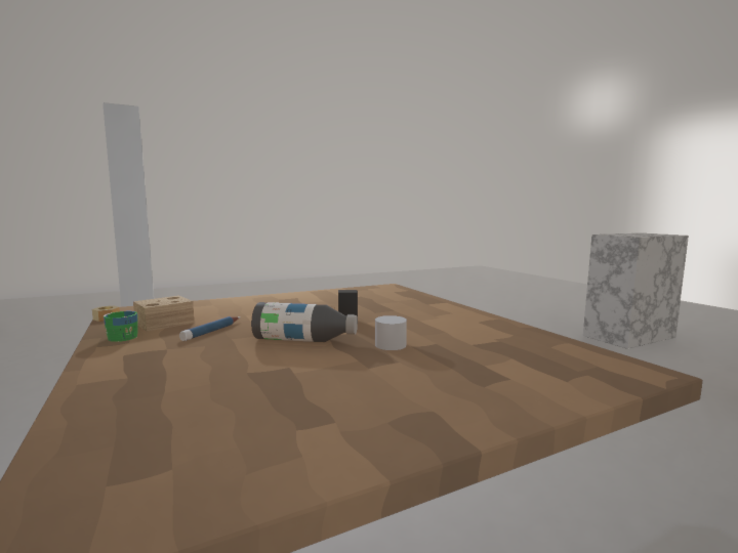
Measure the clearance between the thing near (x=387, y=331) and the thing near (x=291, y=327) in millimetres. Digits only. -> 31
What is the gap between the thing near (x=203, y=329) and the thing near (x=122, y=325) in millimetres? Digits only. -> 77
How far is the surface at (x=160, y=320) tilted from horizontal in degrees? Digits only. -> 90
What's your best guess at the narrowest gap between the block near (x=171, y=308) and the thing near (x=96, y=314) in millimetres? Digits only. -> 58
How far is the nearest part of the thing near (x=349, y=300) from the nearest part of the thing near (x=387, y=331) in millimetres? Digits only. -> 105
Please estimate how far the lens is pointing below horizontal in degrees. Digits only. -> 9
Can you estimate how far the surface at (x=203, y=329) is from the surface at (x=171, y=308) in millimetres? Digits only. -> 95
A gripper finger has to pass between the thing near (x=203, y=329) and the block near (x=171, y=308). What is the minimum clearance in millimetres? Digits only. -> 61
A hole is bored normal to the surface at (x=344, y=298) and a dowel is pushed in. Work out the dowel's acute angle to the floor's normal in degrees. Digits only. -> 89
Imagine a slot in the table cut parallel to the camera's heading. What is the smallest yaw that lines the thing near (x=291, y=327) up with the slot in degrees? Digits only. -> 82
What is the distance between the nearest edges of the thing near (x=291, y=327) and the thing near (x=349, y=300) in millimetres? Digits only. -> 70
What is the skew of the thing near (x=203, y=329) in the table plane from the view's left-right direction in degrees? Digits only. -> 66
